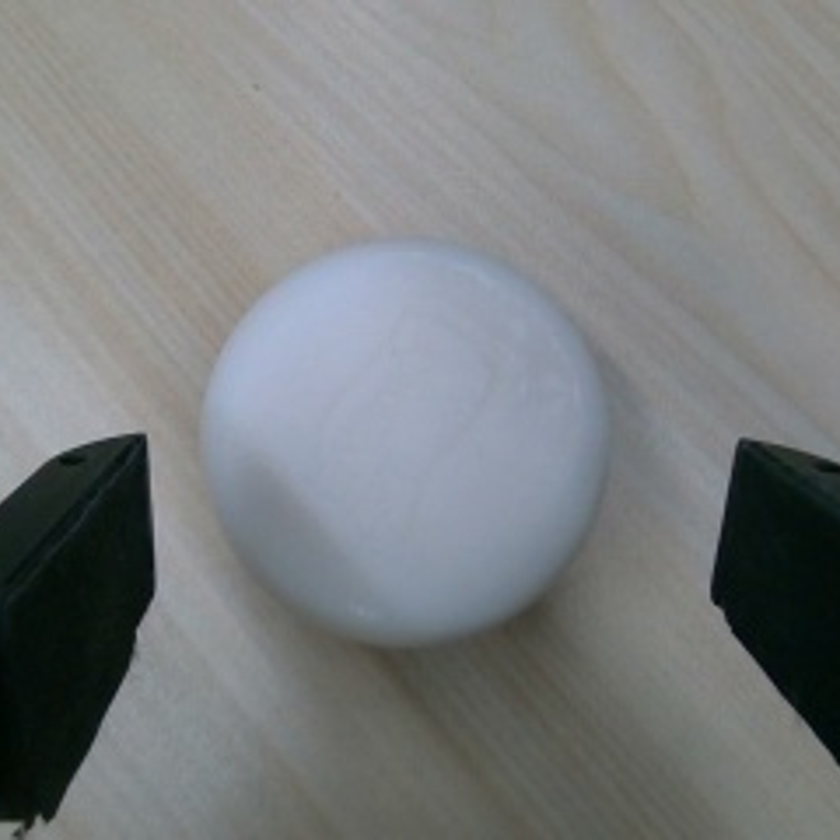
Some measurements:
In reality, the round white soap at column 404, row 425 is 6.2 cm wide.
